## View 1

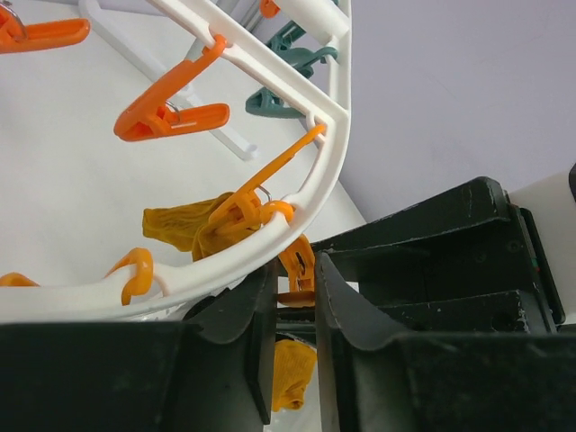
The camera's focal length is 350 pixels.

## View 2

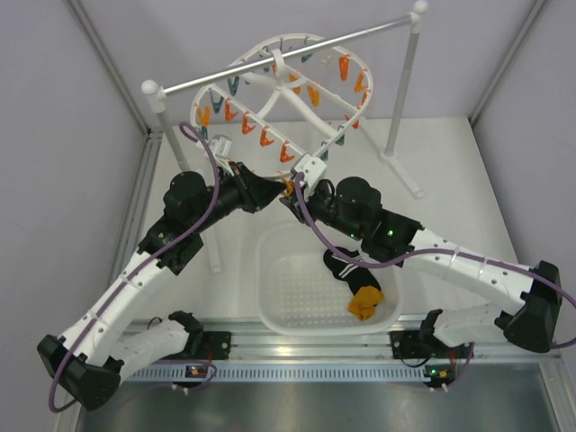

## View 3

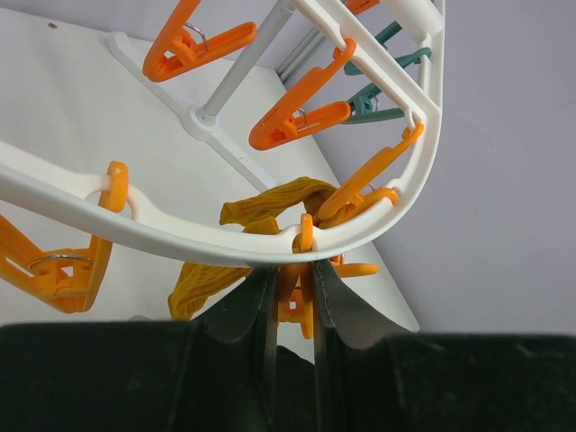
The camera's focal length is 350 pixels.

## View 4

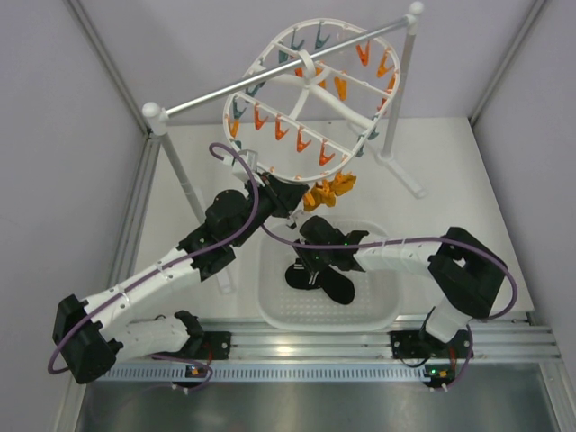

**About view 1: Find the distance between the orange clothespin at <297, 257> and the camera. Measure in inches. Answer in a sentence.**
The range from the camera to the orange clothespin at <297, 257> is 6.4 in.

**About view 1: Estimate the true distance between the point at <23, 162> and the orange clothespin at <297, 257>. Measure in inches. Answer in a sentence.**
A straight line from the point at <23, 162> to the orange clothespin at <297, 257> would be 16.5 in long.

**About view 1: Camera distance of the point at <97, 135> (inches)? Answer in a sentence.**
The point at <97, 135> is at a depth of 19.3 in.

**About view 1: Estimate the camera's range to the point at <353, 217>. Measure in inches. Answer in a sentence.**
The distance from the camera to the point at <353, 217> is 32.6 in.

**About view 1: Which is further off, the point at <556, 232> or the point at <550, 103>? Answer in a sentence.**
Between the point at <556, 232> and the point at <550, 103>, the greater distance from the camera belongs to the point at <550, 103>.

